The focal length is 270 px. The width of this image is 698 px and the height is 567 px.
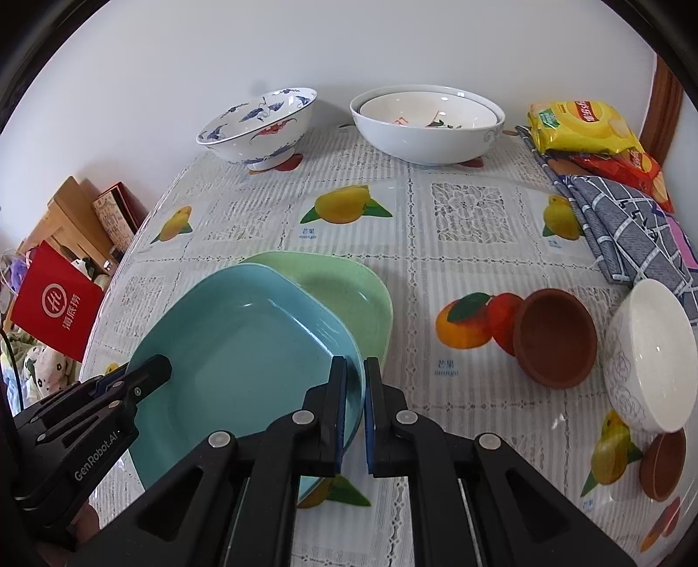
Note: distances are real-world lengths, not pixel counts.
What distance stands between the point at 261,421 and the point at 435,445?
0.108 meters

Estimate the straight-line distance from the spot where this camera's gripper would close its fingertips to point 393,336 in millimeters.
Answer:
67

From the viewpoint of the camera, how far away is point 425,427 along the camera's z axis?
7.2 centimetres

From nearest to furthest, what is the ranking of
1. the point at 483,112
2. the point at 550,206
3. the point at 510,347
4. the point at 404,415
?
the point at 404,415 → the point at 510,347 → the point at 550,206 → the point at 483,112

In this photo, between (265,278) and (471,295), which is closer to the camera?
(265,278)

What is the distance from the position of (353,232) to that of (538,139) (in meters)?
0.299

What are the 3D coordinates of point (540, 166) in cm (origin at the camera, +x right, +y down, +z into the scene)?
(26.2, -18.5, 27.9)

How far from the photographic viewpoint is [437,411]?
0.521 ft

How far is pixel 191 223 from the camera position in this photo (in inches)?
11.75

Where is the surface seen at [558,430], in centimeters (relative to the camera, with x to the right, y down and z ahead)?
(14.6, 9.5, 13.3)

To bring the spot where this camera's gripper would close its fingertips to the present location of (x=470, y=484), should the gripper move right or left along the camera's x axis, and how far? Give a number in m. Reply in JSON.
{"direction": "right", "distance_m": 0.032}

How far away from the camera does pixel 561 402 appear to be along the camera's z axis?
143mm

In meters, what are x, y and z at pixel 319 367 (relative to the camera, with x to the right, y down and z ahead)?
(-0.019, 0.038, 0.142)

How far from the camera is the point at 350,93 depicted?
0.348m

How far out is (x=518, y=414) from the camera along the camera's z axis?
5.78 inches

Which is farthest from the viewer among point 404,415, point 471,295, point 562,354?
point 471,295

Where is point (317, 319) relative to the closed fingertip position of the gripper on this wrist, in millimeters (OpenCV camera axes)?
(-21, -24, 14)

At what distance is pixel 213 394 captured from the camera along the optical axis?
14.5 cm

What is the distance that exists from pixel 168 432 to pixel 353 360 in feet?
0.440

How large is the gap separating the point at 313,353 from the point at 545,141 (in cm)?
39.3

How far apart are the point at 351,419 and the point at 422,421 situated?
48 mm

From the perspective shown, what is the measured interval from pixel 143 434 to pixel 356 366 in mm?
144

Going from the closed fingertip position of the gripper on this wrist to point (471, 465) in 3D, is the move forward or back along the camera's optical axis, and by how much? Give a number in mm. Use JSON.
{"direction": "back", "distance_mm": 69}

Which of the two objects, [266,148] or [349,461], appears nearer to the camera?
[349,461]

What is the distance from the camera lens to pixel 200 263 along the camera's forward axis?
0.844 feet

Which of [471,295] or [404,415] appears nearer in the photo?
[404,415]

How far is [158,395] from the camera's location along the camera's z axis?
0.138m
